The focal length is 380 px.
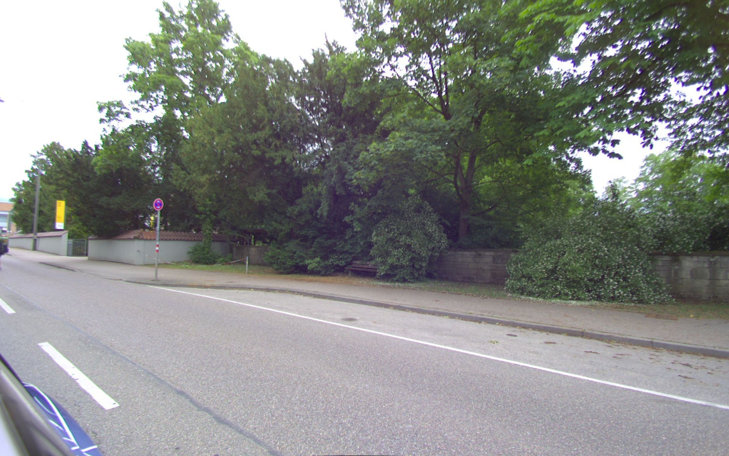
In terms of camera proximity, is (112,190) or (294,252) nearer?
(294,252)

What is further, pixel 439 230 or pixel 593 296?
pixel 439 230

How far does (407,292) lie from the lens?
1199 centimetres

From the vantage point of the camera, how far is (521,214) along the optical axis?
17.6m

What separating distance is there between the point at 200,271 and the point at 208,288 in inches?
287

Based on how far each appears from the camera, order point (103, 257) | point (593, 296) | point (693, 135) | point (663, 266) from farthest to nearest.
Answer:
point (103, 257) → point (693, 135) → point (663, 266) → point (593, 296)

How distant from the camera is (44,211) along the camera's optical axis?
151 feet

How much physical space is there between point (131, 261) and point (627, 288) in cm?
2349

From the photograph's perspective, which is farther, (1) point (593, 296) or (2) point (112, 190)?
(2) point (112, 190)

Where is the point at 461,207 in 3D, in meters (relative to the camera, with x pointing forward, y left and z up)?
(16.02, -4.33, 0.81)

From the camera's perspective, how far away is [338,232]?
17038 mm

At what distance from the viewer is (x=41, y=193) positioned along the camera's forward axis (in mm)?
46828

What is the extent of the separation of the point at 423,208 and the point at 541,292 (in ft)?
22.9

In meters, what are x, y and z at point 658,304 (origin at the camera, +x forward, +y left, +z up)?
(9.60, -7.59, -1.92)

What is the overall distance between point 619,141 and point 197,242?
22.9 meters

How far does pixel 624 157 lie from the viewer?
975cm

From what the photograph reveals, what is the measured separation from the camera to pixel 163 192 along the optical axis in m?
25.1

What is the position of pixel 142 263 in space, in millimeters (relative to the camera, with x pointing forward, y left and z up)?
(21826, 12459, -2047)

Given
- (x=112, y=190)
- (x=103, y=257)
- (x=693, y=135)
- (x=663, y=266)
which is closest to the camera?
(x=663, y=266)

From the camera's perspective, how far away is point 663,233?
36.4 feet

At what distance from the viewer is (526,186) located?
1748 centimetres

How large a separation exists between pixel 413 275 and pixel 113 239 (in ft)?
65.0

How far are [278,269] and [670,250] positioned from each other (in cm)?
1415
